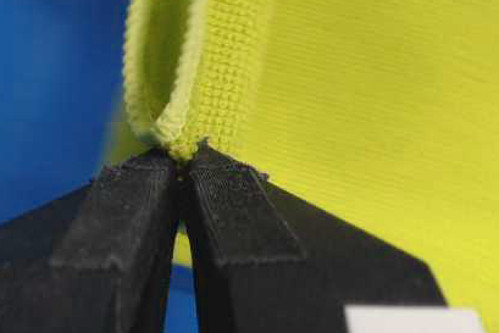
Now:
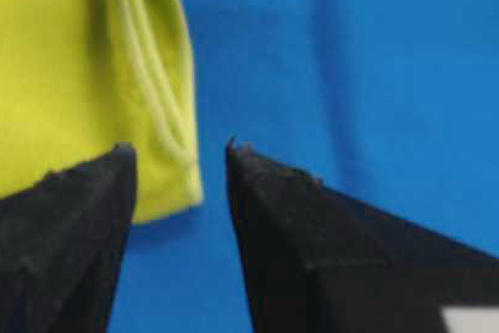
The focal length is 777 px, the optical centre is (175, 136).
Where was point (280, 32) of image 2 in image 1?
out of view
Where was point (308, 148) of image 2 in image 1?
out of view
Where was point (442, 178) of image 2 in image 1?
out of view
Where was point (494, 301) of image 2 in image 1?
on the gripper
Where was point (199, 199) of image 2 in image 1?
out of view
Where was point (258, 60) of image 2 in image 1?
out of view
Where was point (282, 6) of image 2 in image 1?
out of view
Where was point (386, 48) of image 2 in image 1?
out of view
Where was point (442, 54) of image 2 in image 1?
out of view
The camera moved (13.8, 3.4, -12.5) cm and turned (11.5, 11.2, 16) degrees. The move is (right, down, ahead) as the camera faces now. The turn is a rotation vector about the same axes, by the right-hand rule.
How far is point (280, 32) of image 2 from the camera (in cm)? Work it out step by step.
Match in image 1: out of view, so can't triangulate
Depth ≈ 36.3 cm
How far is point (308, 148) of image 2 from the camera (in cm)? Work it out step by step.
Match in image 1: out of view, so can't triangulate
Depth ≈ 33.4 cm
